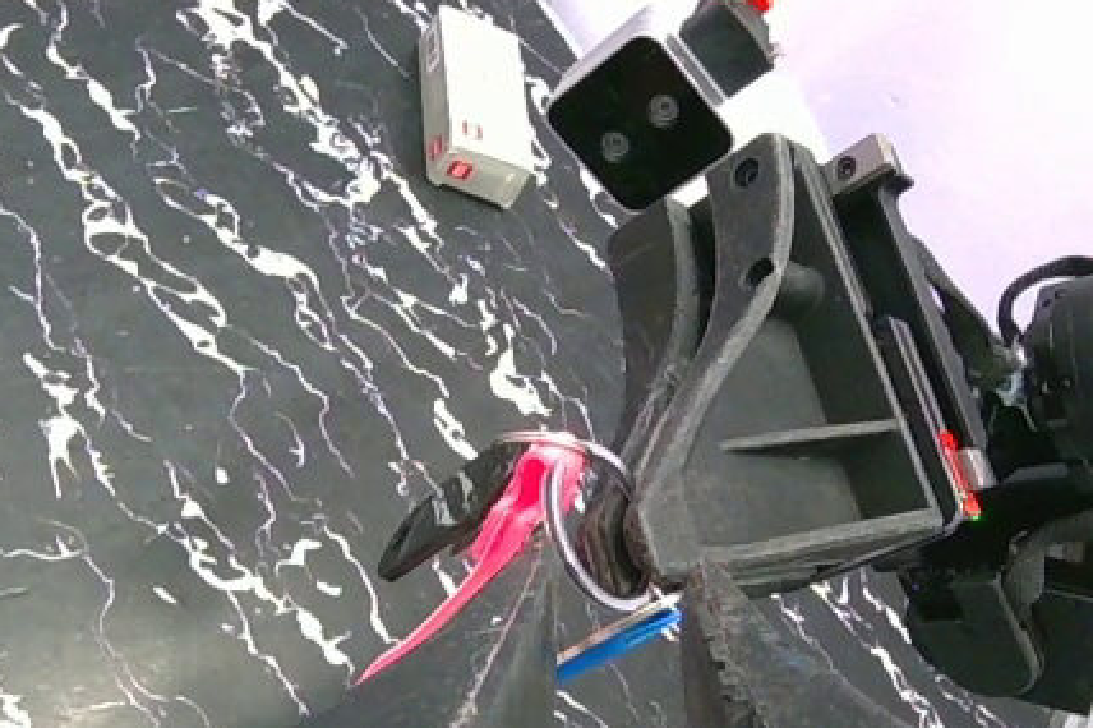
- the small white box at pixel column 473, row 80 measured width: 6.3 centimetres
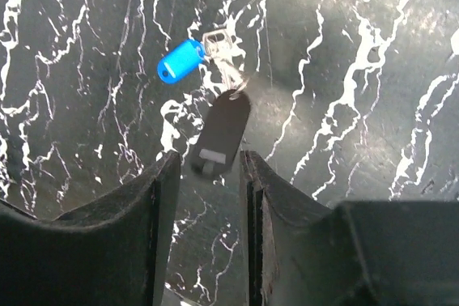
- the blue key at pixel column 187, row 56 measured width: 2.2 centimetres
